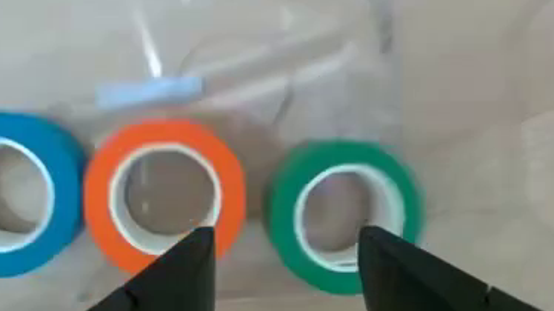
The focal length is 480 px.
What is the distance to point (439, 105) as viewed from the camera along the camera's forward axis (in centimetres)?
22.6

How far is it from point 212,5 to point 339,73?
6.4 cm

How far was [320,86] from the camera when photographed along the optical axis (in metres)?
0.22

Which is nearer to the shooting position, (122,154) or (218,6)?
(122,154)

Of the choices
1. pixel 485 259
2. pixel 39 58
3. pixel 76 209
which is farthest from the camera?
pixel 485 259

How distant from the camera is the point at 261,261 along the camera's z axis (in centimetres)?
21.6

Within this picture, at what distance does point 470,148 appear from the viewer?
0.23 m

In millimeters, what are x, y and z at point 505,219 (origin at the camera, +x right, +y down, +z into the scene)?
(107, 30, 233)

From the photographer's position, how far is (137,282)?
2.97 inches

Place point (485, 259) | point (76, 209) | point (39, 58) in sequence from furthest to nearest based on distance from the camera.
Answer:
point (485, 259)
point (39, 58)
point (76, 209)

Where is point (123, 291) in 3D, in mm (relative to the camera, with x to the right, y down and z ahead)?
(-24, 21, 72)

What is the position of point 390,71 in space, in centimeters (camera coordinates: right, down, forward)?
(5.1, -3.8, 22.2)

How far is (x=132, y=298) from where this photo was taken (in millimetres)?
69

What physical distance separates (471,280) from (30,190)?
18.3 centimetres

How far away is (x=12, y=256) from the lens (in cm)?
16.4

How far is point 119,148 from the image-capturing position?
17.0cm

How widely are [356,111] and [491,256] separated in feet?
0.31

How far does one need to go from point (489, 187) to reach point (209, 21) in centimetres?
15.0

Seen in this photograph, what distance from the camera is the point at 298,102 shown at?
21.6 centimetres

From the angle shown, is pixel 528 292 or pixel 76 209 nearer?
pixel 76 209

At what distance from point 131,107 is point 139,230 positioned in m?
0.05
